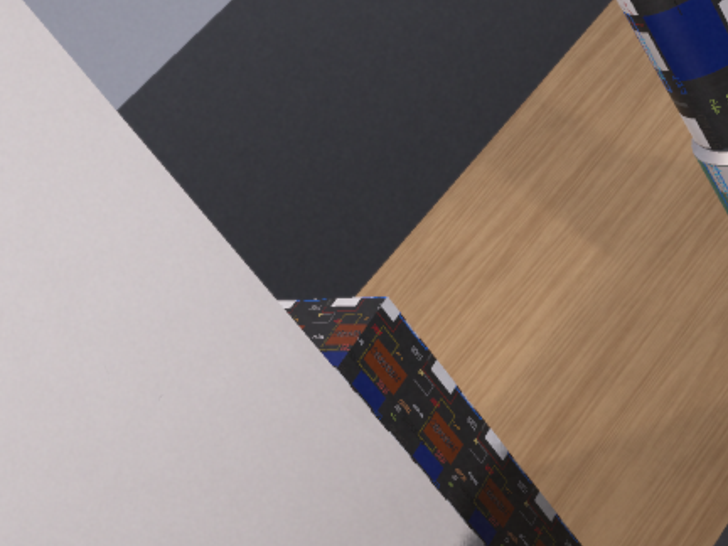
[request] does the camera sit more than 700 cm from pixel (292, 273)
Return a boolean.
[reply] False
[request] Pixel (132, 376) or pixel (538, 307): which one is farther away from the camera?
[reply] pixel (538, 307)
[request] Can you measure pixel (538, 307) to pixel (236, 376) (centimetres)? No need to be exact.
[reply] 49
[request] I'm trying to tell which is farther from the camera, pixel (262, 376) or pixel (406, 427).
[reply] pixel (406, 427)
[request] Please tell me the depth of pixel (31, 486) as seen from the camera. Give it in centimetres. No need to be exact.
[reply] 35
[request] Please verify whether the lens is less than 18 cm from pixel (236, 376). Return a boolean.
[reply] False
